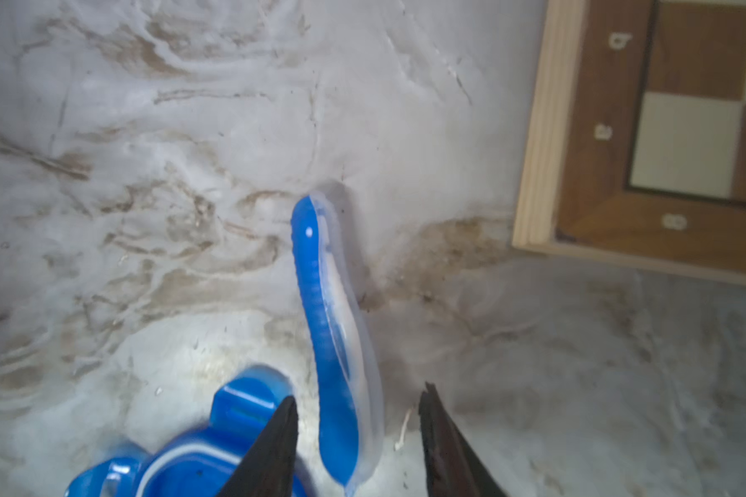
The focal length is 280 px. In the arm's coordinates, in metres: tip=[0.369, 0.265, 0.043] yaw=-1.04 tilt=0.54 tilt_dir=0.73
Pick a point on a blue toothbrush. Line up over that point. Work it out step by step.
Blue toothbrush: at (332, 331)
Spot straight below the gripper: (362, 403)
Offset right in the image ~ -0.011 m
Offset up in the image ~ 0.023 m
Image right, in the arm's axes = (cos(yaw), sin(yaw)) = (cos(-1.04), sin(-1.04)) = (0.506, -0.862)
Image up, in the arm's axes = (-sin(yaw), cos(yaw)) = (0.862, 0.506)
Move = offset right * image right + offset up * image up = -0.011 * (0.506, -0.862) + 0.023 * (0.862, 0.506) = (0.014, 0.021) m
Goal = tip + move = (0.369, 0.265) + (0.014, 0.021) = (0.383, 0.286) m
Distance to move = sqrt(0.014**2 + 0.021**2) = 0.025 m
Lined up already (within 0.02 m)? 0.025 >= 0.02, so no
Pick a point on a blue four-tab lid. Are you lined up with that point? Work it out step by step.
Blue four-tab lid: at (206, 461)
Spot straight below the gripper: (362, 403)
Offset right in the image ~ -0.067 m
Offset up in the image ~ -0.030 m
Image right, in the arm's axes = (cos(yaw), sin(yaw)) = (cos(-1.04), sin(-1.04)) = (0.506, -0.862)
Image up, in the arm's axes = (-sin(yaw), cos(yaw)) = (0.862, 0.506)
Move = offset right * image right + offset up * image up = -0.067 * (0.506, -0.862) + (-0.030) * (0.862, 0.506) = (-0.060, 0.043) m
Goal = tip + move = (0.369, 0.265) + (-0.060, 0.043) = (0.309, 0.308) m
Distance to move = sqrt((-0.060)**2 + 0.043**2) = 0.074 m
Lined up (within 0.02 m)? 0.074 >= 0.02, so no
